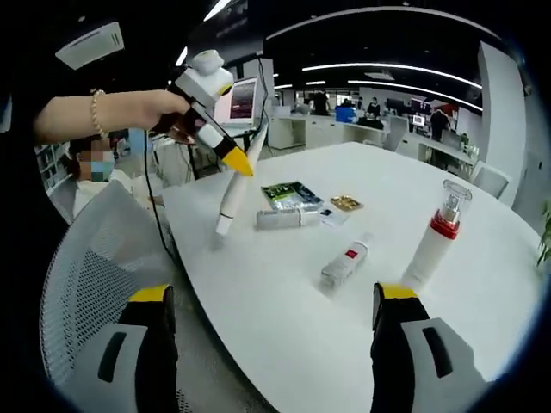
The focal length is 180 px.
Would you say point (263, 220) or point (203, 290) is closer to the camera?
point (203, 290)

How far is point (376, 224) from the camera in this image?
1.112 feet

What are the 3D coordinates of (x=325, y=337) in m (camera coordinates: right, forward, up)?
(0.062, 0.166, -0.152)

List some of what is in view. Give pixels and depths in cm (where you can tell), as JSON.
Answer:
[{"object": "small gold box", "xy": [346, 203], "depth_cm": 41.7}, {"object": "tube", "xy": [232, 194], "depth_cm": 28.1}, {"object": "mesh chair", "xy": [86, 284]}, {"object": "small white bottle", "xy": [344, 264], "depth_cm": 22.7}, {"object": "red band", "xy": [443, 229]}, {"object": "white table", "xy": [284, 318], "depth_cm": 19.5}]

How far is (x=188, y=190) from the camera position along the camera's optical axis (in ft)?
1.786

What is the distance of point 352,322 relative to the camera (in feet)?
0.582

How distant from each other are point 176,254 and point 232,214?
0.142m

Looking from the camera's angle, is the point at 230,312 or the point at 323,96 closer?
the point at 230,312

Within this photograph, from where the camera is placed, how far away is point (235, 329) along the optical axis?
183mm

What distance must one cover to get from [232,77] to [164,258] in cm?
32.2

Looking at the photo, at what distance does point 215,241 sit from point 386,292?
11.91 inches

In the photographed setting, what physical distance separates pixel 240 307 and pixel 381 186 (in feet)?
1.699

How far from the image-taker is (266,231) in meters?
0.350

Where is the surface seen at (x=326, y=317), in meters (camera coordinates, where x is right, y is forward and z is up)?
(0.067, 0.190, -0.137)

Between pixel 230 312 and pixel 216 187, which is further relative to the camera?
pixel 216 187

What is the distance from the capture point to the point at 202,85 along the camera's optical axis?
0.192 meters

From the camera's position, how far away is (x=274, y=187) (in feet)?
1.687

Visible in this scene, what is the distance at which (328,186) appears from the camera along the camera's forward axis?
507 mm
